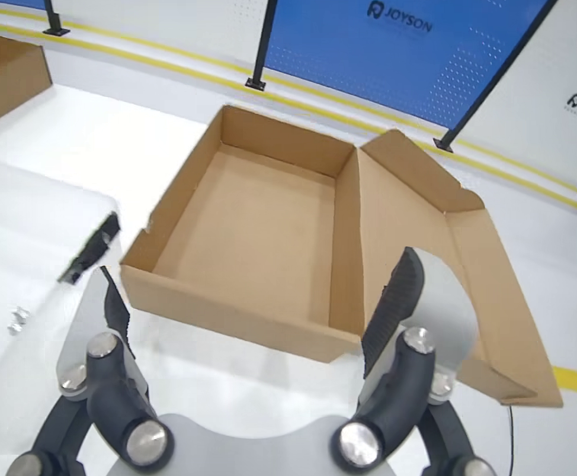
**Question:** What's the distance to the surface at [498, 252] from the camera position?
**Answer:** I'd estimate 17.0 inches.

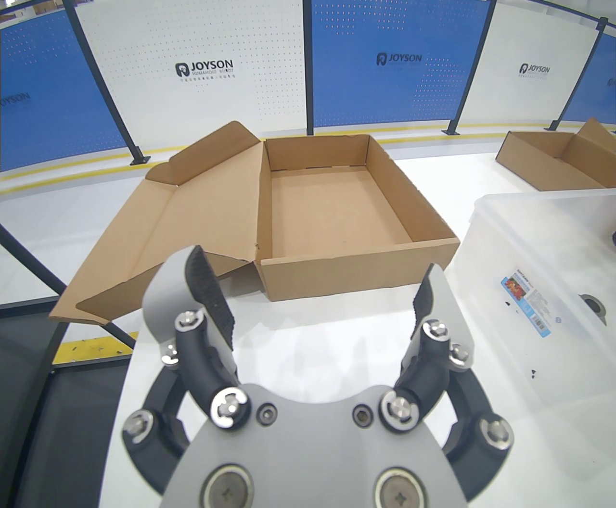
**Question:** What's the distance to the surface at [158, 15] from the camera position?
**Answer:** I'd estimate 49.6 inches.

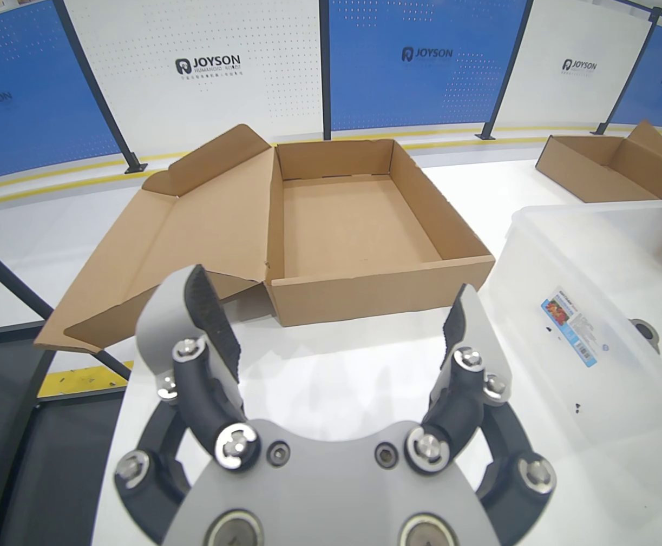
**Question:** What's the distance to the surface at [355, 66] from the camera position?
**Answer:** I'd estimate 65.1 inches.

